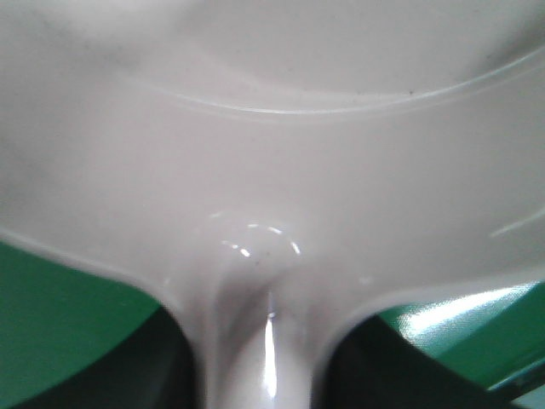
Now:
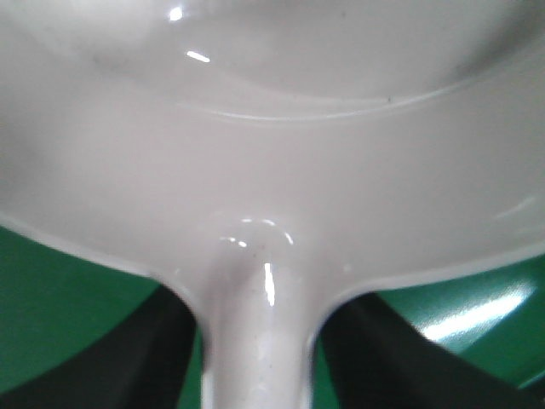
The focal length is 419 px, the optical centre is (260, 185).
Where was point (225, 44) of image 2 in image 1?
[226, 36]
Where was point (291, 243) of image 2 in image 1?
[297, 251]
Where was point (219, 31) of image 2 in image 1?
[219, 22]
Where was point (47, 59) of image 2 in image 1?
[39, 57]
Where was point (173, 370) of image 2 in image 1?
on the gripper
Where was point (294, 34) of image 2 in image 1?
[300, 22]
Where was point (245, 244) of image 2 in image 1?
[251, 252]
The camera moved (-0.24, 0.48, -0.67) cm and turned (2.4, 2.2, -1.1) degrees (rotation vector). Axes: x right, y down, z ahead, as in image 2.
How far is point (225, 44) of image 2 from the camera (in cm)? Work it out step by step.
Match in image 1: (226, 36)
Lens distortion: small
Without the rotation = (226, 36) rotated by (-2.4, -2.2, 1.1) degrees = (213, 54)
Shift in x = 213 - 225 = -12 px
Pixels from centre = 213 - 260 = -47 px
Depth = (focal length · move right - pixels from centre · move ahead) / shift = (419 · (-0.24) - (-47) · (-0.67)) / (-12) = (-100.56 - 31.49) / (-12) = -132.05 / (-12) = 11.0 cm
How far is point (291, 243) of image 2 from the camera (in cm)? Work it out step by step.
Match in image 1: (297, 251)
Lens distortion: small
Without the rotation = (297, 251) rotated by (-2.4, -2.2, 1.1) degrees = (280, 269)
Shift in y = 269 - 243 = 26 px
Pixels from centre = 269 - 185 = 84 px
Depth = (focal length · move down - pixels from centre · move ahead) / shift = (419 · 0.48 - 84 · (-0.67)) / 26 = (201.12 - (-56.28)) / 26 = 257.4 / 26 = 9.9 cm
